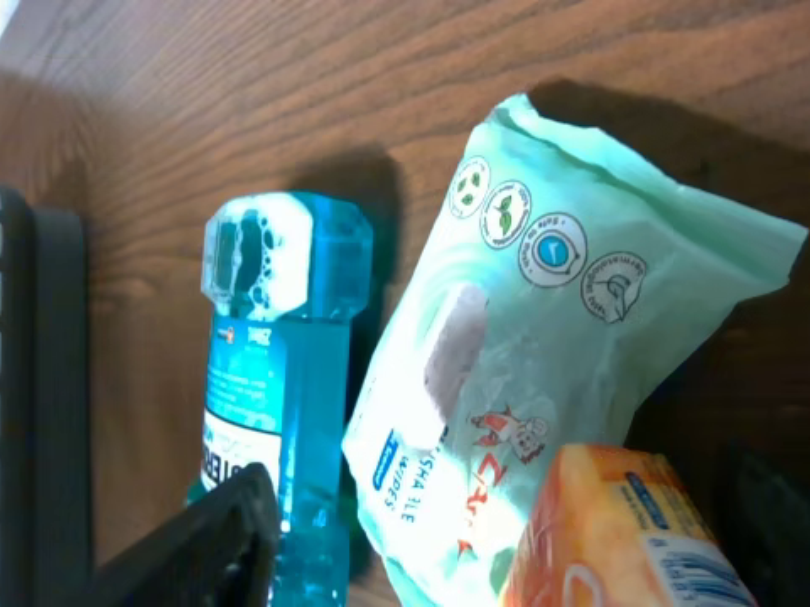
**Supposing the image were spun a quarter turn four times, would the teal wipes packet at 591,263 lie to the left or right of the bottle at 287,241?
A. right
B. left**
A.

**With left and right reversed by mistake, which of the bottle at 287,241 or the teal wipes packet at 591,263 would be picked as 'the one on the right'?
A. the bottle
B. the teal wipes packet**
A.

